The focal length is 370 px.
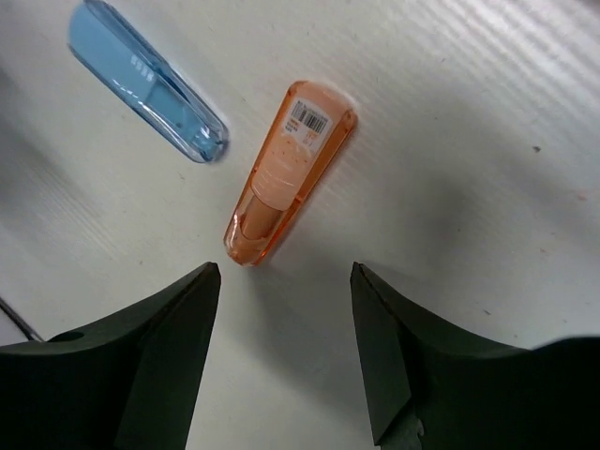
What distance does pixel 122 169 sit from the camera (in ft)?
0.62

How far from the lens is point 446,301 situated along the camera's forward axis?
0.15 metres

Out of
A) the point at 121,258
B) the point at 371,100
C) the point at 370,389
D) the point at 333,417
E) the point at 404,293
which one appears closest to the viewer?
the point at 370,389

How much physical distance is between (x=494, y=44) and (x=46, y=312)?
12.14 inches

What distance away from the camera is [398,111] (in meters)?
0.13

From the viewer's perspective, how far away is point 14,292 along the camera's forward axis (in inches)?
10.57

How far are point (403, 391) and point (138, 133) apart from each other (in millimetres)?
164

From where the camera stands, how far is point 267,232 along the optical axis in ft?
0.52

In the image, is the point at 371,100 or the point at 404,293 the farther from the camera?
the point at 404,293

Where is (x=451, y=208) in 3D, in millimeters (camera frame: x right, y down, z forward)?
(56, -8, 135)

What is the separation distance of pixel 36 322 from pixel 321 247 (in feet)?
0.79

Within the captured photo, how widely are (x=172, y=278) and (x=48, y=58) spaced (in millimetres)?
128

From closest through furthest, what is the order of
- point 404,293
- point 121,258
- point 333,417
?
point 404,293 → point 333,417 → point 121,258

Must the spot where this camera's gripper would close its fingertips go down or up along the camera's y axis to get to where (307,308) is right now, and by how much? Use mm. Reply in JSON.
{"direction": "down", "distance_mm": 21}

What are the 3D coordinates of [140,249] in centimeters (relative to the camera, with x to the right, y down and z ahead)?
(-8.9, 1.1, 20.4)

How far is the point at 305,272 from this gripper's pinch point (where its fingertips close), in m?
0.02

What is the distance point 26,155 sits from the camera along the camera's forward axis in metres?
0.21

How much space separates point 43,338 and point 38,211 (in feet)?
0.36

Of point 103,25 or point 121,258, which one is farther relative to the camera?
point 121,258

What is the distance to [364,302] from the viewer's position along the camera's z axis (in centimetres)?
12.5

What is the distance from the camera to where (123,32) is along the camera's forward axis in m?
0.15

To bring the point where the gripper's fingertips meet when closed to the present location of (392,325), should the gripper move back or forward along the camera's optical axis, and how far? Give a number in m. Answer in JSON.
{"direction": "back", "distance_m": 0.063}

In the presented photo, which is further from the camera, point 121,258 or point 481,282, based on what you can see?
point 121,258

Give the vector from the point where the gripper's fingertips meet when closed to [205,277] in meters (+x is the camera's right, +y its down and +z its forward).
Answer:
(-0.026, 0.000, -0.022)

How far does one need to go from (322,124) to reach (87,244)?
16.9cm

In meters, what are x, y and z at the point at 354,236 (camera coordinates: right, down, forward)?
(0.023, 0.003, 0.153)

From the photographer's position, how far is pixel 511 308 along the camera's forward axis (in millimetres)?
139
